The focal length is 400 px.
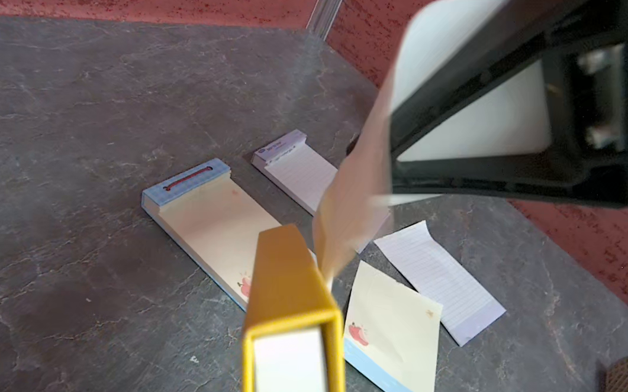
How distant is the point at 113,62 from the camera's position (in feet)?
1.473

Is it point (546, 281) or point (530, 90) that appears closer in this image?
point (530, 90)

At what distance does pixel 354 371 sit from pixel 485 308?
19.6 cm

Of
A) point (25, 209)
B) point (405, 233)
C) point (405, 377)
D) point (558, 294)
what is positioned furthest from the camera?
point (558, 294)

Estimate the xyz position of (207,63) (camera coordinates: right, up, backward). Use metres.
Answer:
(-0.147, 0.167, -0.546)

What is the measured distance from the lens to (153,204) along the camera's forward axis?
31.2 centimetres

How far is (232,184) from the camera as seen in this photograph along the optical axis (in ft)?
1.257

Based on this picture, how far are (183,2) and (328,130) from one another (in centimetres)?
29.4

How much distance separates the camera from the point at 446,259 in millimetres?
469

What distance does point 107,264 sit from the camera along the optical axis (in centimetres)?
27.3

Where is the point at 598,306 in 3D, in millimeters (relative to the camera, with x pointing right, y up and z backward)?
(372, -139, -557)

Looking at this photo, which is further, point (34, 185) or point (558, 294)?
point (558, 294)

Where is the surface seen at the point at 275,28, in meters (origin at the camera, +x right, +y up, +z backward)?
(-0.074, 0.284, -0.750)

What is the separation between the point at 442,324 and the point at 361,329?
10.2 centimetres

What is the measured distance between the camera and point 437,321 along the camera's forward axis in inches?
15.23

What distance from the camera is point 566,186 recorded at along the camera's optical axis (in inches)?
5.00

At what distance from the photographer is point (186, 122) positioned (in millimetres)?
433

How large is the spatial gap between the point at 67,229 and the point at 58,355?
0.094m

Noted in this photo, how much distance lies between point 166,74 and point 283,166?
185 mm

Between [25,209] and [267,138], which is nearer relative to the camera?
[25,209]

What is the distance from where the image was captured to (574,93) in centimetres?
11.4

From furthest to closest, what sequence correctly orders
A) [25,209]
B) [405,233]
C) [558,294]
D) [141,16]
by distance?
[141,16], [558,294], [405,233], [25,209]

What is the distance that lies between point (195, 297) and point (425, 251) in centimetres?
27.7
